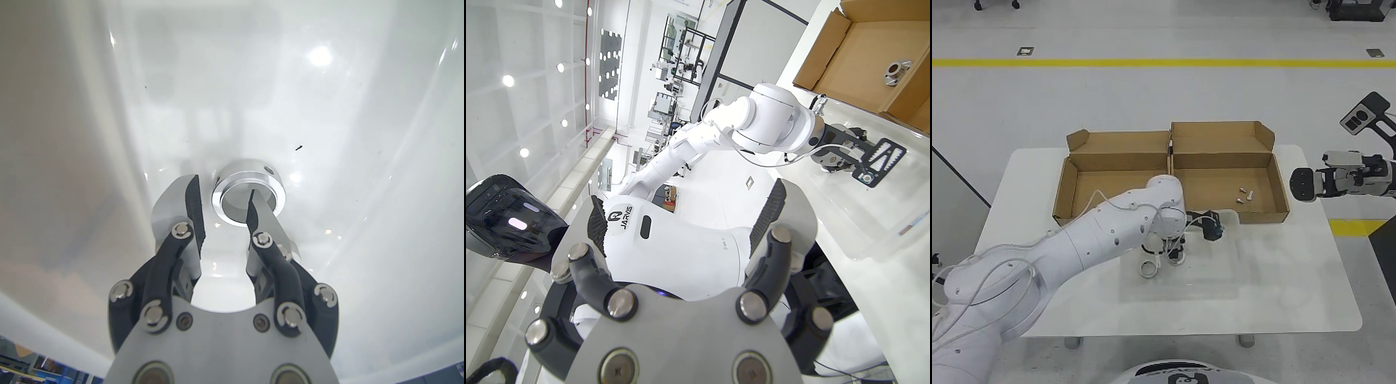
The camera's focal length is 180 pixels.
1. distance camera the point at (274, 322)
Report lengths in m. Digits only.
0.06
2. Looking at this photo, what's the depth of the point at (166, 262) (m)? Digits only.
0.07
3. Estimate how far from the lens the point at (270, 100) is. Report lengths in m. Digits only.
0.10
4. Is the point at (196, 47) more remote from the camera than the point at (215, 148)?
no
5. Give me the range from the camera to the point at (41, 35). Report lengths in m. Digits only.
0.06
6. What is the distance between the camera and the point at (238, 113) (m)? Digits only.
0.10
